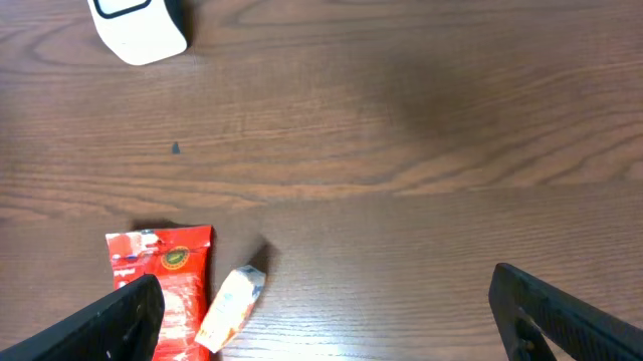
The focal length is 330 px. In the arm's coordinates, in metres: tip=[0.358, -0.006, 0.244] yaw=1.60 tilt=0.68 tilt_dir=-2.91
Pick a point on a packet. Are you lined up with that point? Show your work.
Packet: at (162, 252)
Going straight down, the gripper lands at: (357, 270)
Offset right in the picture: about -0.206 m
Offset up in the picture: about 0.016 m
Picture right, in the arm's axes = (cos(yaw), sin(yaw)) = (cos(1.60), sin(1.60)) = (-0.029, 1.000)
Picture up, in the arm's axes = (-sin(yaw), cos(yaw)) = (-1.000, -0.029)
Move = offset right * picture right + offset up * picture up = -0.206 * (-0.029, 1.000) + 0.016 * (-1.000, -0.029) = (-0.010, -0.206) m
New position = tip + move = (0.358, -0.006) + (-0.010, -0.206) = (0.348, -0.212) m
Length of the move = sqrt((-0.010)^2 + (-0.206)^2) = 0.206 m
Lined up (within 0.02 m)? 0.206 >= 0.02, so no
